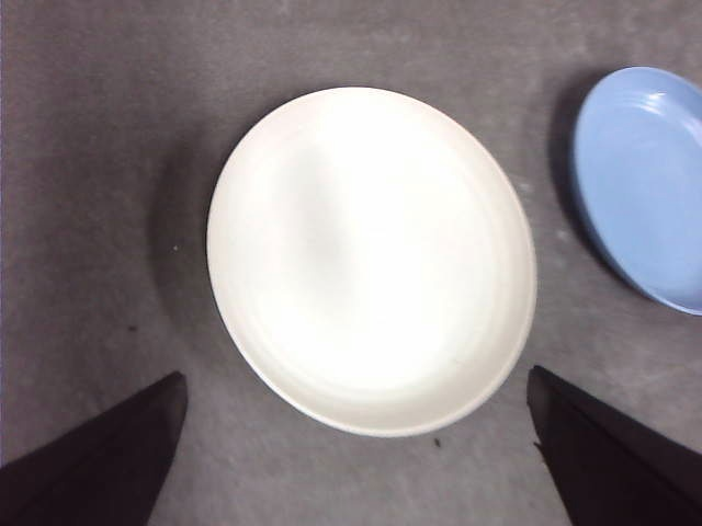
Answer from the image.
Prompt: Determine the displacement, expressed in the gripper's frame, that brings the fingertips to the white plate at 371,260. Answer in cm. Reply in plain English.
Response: Go 0.6 centimeters right, 3.5 centimeters down and 18.5 centimeters forward.

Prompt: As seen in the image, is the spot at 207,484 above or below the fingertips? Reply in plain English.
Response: In the image, the spot at 207,484 is below the fingertips.

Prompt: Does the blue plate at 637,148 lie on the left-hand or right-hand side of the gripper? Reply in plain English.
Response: Right.

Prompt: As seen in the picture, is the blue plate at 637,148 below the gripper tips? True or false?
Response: False.

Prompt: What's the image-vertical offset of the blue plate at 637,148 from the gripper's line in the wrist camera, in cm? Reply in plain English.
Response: Jog 1.6 centimeters up.

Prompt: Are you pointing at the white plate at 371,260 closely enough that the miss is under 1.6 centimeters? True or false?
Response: False

